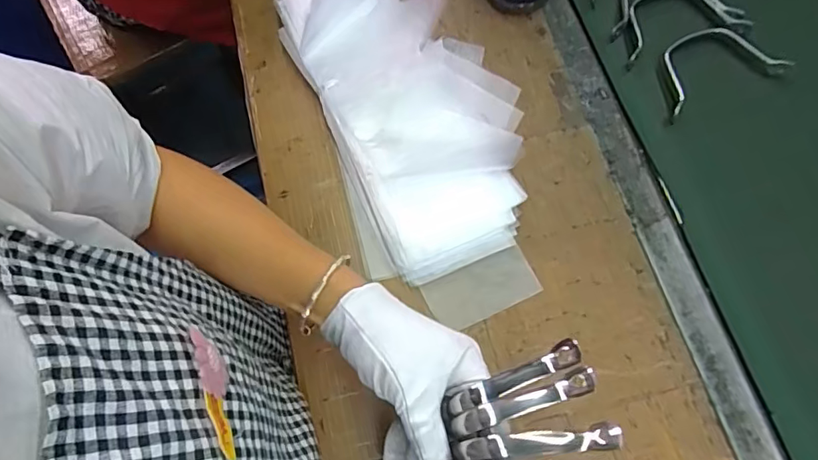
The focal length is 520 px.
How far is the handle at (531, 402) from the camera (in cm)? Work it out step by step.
Opposite edges: (448, 432), (594, 376)
True size ≈ 9.3 cm
Size in the image = √((594 − 448)² + (432 − 376)²) = 156 px
Distance from the camera = focal length × true size ÷ size in the image = 520 × 9.3 ÷ 156 = 31.0 cm
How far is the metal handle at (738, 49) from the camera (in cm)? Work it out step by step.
Opposite edges: (669, 118), (794, 64)
True size ≈ 13.1 cm
Size in the image = √((794 − 669)² + (118 − 64)²) = 136 px
Distance from the camera = focal length × true size ÷ size in the image = 520 × 13.1 ÷ 136 = 50.1 cm
